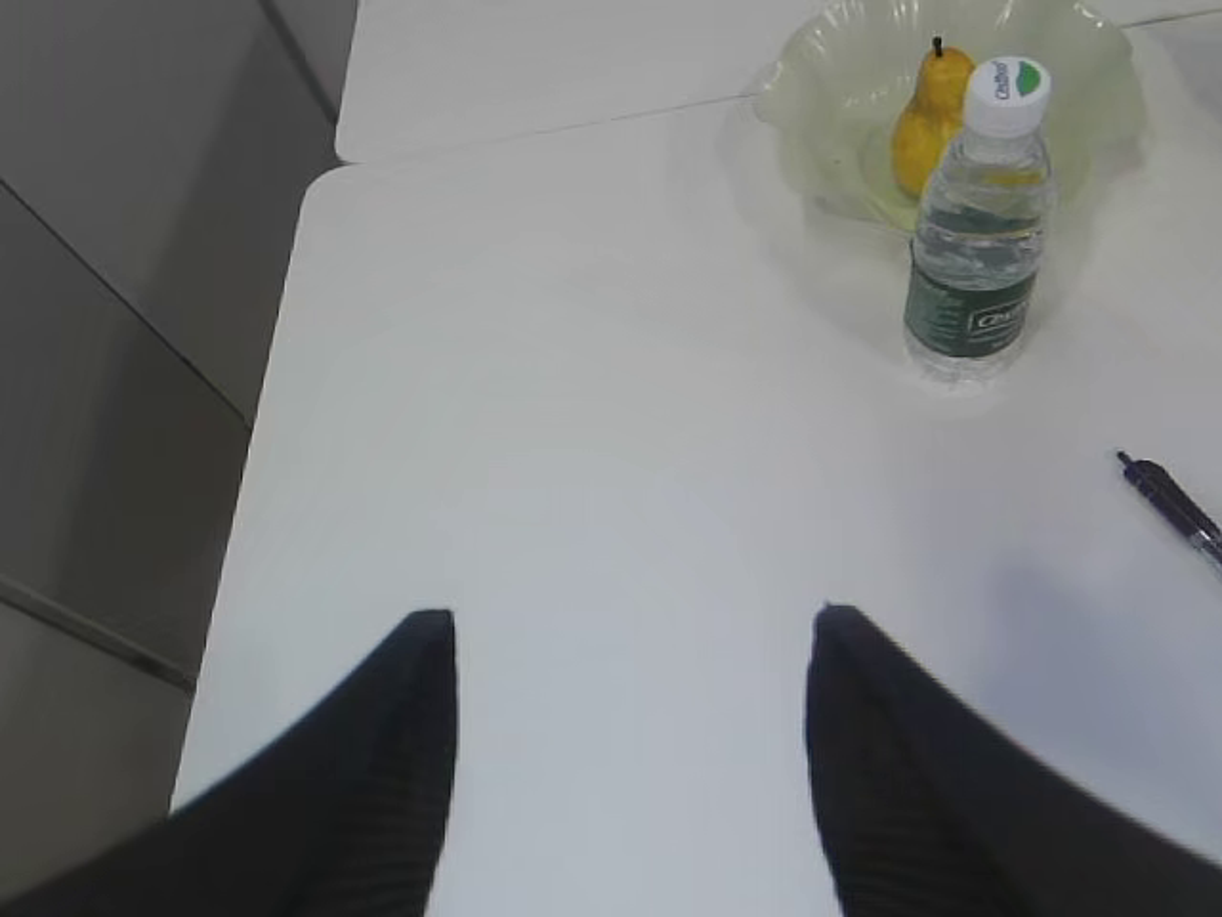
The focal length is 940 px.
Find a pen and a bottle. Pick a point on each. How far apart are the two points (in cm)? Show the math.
Pen: pixel (1173, 505), depth ≈ 44.8 cm
Bottle: pixel (986, 201), depth ≈ 41.2 cm
Offset in the image plane ≈ 16.9 cm
Depth offset = 44.8 - 41.2 = 3.6 cm
Total distance = sqrt(offset in the image plane^2 + depth offset^2) = sqrt(16.9^2 + 3.6^2) = 17.3 cm
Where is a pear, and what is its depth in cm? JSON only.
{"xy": [930, 119], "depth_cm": 54.1}
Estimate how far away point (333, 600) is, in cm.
52.1
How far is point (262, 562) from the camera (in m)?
0.54
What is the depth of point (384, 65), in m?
0.78
